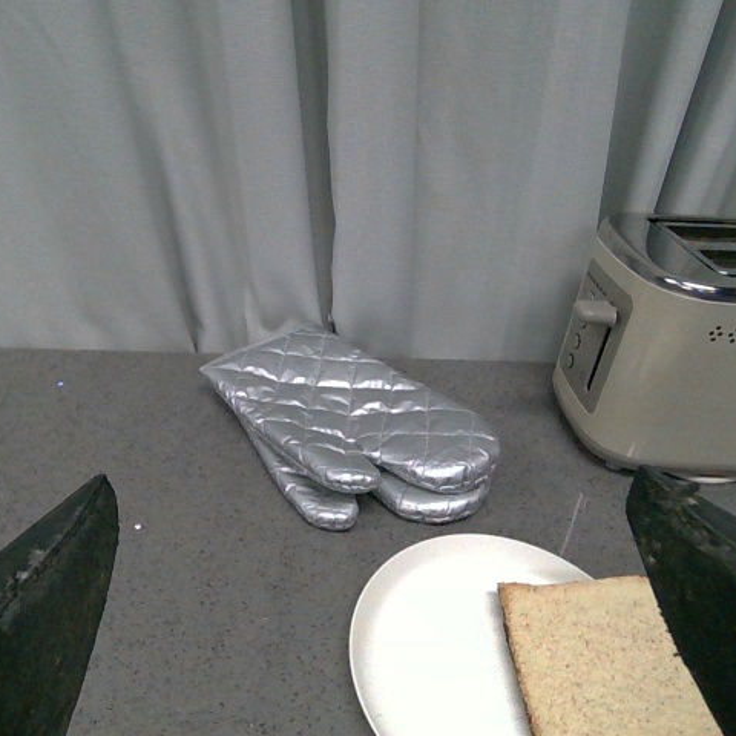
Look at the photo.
Input: Horizontal and vertical move so the jaws point at the bread at (598, 660)?
A) left 165 millimetres / up 263 millimetres B) right 165 millimetres / down 263 millimetres C) right 165 millimetres / up 263 millimetres D) left 165 millimetres / down 263 millimetres
Output: B
Input: Along the approach axis only, how far from the fingertips to the bread at (598, 660)?
A) 44 millimetres B) 152 millimetres C) 81 millimetres D) 23 millimetres
Output: B
